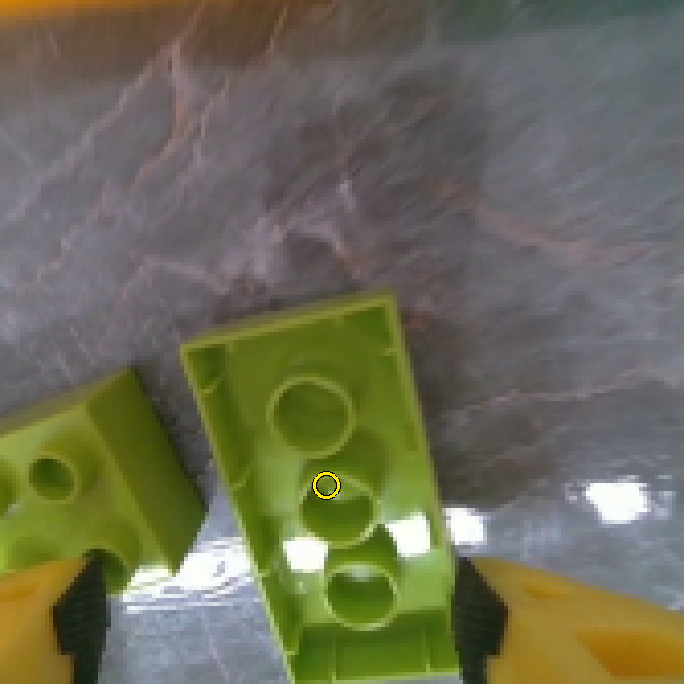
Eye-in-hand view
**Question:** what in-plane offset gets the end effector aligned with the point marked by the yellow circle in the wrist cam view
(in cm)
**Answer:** Right: 0.8 centimeters, up: 0.9 centimeters

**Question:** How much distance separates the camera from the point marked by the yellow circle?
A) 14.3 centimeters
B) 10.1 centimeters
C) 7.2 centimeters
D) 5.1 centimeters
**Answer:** B)

